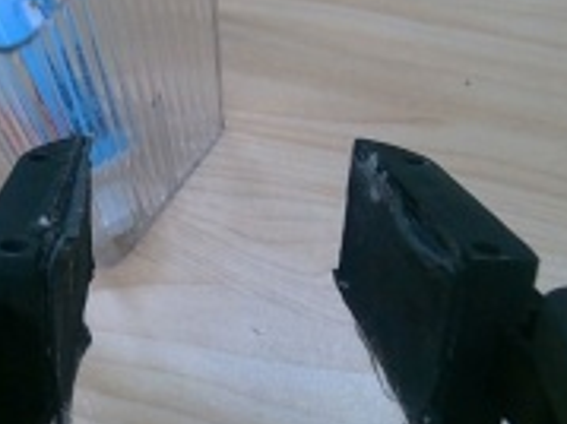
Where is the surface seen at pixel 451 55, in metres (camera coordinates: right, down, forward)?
(0.066, -0.064, 0.290)

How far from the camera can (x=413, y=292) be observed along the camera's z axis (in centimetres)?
8.6

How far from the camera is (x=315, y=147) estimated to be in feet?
0.87

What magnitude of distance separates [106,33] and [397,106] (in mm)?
136

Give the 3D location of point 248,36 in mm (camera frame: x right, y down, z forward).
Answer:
(-16, -78, 304)

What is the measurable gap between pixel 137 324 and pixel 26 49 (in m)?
0.11

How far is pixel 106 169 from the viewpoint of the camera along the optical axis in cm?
20.2

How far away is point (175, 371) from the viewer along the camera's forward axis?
0.21m

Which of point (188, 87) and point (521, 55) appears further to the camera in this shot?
point (521, 55)

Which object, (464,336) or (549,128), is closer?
(464,336)

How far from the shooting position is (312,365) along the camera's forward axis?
0.21m

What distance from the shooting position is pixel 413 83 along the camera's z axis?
0.923 feet

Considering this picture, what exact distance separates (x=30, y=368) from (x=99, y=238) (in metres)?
0.15

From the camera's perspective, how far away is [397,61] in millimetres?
290

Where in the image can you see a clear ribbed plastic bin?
[49,42]

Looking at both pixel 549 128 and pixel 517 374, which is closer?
pixel 517 374

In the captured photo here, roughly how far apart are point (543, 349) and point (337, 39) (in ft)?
0.79

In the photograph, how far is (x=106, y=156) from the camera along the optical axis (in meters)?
0.20
